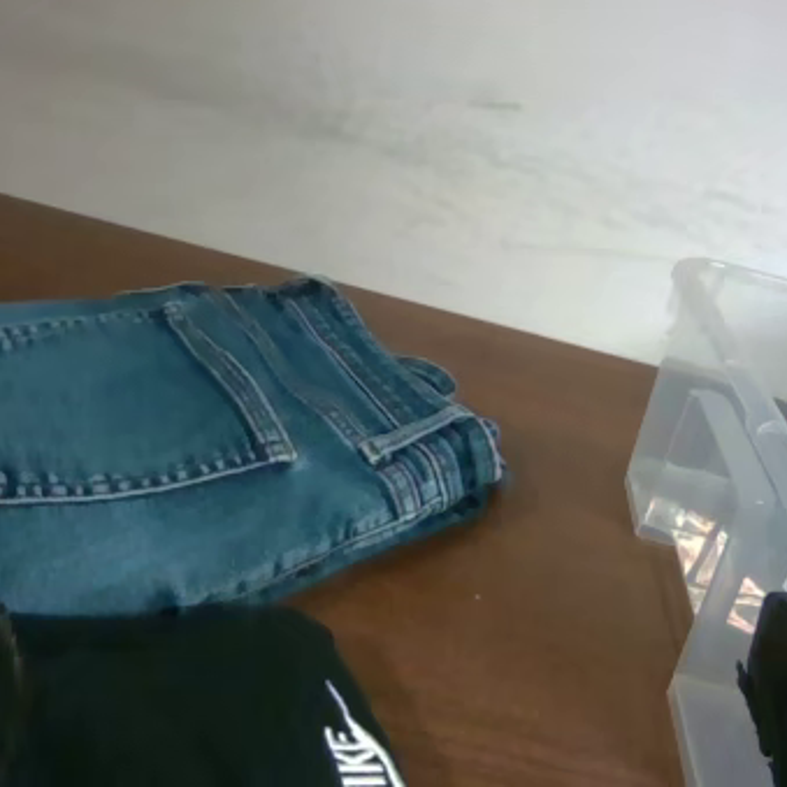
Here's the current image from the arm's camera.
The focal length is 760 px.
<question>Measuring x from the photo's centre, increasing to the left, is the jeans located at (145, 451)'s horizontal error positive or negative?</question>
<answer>positive</answer>
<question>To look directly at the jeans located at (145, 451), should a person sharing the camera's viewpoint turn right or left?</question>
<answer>left</answer>
